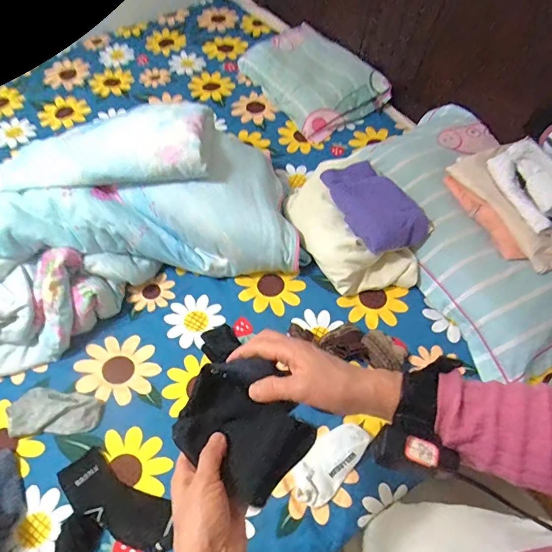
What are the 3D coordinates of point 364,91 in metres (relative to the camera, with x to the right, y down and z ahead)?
(0.286, -0.593, 1.252)

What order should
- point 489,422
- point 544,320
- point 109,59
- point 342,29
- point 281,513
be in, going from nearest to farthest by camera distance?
point 489,422
point 281,513
point 544,320
point 342,29
point 109,59

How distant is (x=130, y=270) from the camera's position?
2.895 feet

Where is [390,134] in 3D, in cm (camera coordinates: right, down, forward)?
(36.5, -45.3, 124.4)

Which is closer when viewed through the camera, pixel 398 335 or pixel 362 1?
pixel 398 335

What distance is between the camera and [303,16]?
1551 millimetres

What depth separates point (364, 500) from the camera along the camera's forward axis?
678 mm

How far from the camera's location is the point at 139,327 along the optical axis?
34.75 inches

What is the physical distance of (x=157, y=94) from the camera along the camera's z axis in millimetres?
1399

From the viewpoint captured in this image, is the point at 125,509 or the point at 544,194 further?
the point at 544,194

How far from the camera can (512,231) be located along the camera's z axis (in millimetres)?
819

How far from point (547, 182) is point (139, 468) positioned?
0.969 metres

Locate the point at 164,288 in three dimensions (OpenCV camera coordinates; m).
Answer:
(-0.266, 0.030, 0.932)

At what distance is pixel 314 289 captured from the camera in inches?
36.12

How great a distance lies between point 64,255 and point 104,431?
1.184 feet

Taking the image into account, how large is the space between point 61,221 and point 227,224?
34.4 cm

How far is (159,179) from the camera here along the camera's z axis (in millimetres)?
819

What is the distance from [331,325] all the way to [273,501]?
1.193ft

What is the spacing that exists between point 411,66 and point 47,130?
117.6cm

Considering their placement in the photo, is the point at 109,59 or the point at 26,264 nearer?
the point at 26,264

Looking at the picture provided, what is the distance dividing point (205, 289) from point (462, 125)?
80.9 centimetres

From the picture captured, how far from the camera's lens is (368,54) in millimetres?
1304

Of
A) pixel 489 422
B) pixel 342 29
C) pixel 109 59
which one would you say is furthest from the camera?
pixel 109 59
